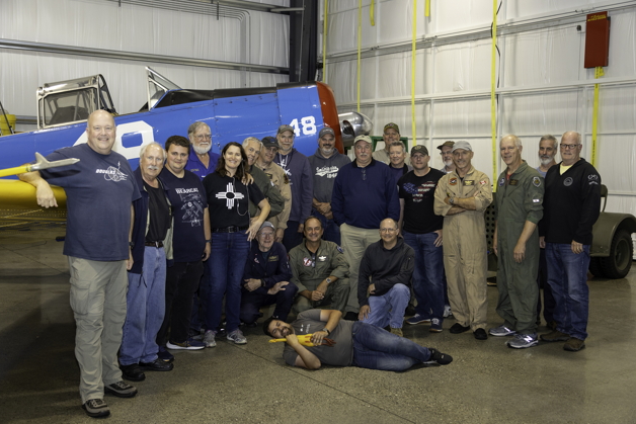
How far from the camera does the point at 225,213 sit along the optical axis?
15.3ft

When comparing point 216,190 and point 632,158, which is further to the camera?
point 632,158

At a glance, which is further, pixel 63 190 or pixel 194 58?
pixel 194 58

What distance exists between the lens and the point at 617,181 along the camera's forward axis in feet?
33.7

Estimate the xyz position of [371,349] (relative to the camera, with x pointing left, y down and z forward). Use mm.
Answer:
(-387, 1002, 4157)

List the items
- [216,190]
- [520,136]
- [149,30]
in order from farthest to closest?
[149,30] → [520,136] → [216,190]

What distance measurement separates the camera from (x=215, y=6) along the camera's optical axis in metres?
16.0

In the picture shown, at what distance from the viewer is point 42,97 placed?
24.5 feet

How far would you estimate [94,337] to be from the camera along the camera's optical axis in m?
3.43

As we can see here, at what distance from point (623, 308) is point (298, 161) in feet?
12.8

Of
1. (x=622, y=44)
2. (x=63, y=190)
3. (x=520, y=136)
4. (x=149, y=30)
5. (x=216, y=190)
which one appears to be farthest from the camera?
(x=149, y=30)

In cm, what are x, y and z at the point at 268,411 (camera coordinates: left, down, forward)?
(29, 119, 340)

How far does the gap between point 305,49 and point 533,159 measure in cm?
765

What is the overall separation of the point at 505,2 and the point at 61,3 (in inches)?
408

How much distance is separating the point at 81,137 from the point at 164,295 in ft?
10.6

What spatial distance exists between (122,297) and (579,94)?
9779mm

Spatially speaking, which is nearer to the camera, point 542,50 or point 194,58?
point 542,50

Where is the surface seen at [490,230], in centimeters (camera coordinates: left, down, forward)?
(-219, 23, 725)

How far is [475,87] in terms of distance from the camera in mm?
12709

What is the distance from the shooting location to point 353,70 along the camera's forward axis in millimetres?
15770

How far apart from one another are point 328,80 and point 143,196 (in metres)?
13.2

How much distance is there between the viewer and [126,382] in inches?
154

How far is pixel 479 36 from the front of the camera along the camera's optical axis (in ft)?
41.4
